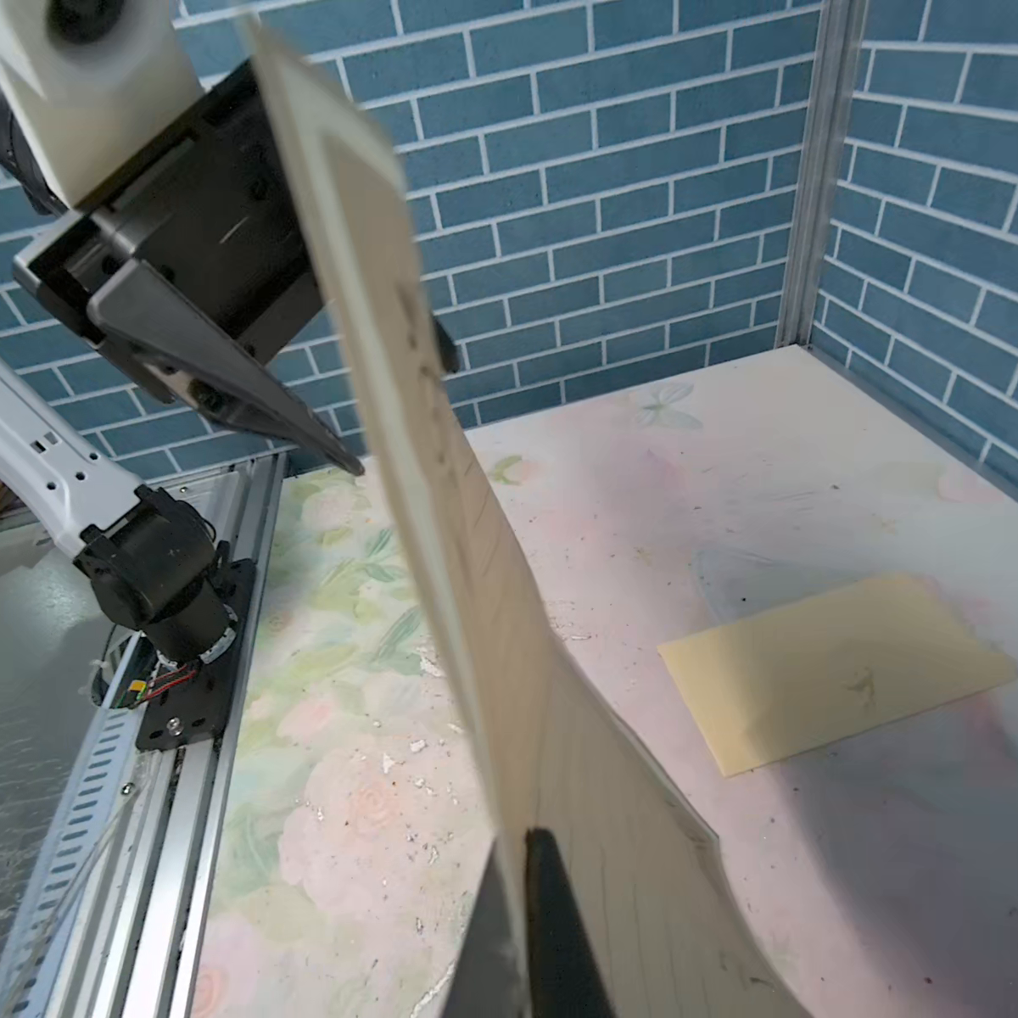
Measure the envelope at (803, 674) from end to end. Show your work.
True span ≈ 22.7 cm
Endpoints: (690, 713), (965, 620)
Apparent span = sqrt((965 - 690)^2 + (713 - 620)^2) = 290 px
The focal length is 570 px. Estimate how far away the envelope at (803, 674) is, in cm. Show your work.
Distance = focal length * true span / apparent span = 570 * 22.7 / 290 = 44.6 cm
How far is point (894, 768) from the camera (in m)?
0.375
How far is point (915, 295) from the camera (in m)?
0.626
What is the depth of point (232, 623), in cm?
54.4
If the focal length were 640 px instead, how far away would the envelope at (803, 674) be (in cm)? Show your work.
Distance = focal length * true span / apparent span = 640 * 22.7 / 290 = 50.1 cm
